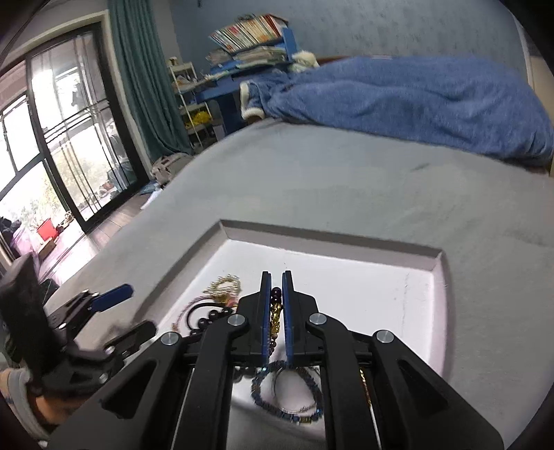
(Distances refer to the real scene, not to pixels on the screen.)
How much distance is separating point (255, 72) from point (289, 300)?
1.399 metres

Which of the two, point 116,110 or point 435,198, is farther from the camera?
point 116,110

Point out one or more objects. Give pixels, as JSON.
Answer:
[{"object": "glass door", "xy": [52, 138]}]

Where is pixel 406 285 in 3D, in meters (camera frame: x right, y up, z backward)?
(0.138, -0.061, -0.187)

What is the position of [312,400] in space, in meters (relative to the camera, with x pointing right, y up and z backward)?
(0.031, -0.139, -0.127)

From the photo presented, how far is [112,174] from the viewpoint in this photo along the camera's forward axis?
168.1 cm

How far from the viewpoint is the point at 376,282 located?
0.201 m

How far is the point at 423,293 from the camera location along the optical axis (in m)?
0.172

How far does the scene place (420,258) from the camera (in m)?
0.186

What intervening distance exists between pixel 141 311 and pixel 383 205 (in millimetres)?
368

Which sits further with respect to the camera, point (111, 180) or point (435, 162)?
point (111, 180)

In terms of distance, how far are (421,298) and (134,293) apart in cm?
37.3

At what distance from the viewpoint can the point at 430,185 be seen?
0.325 meters

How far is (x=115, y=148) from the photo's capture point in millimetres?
1587

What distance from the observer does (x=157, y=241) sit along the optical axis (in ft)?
1.160

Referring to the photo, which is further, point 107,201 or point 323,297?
point 107,201

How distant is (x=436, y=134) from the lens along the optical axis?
0.520 m

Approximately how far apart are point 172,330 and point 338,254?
21.1cm
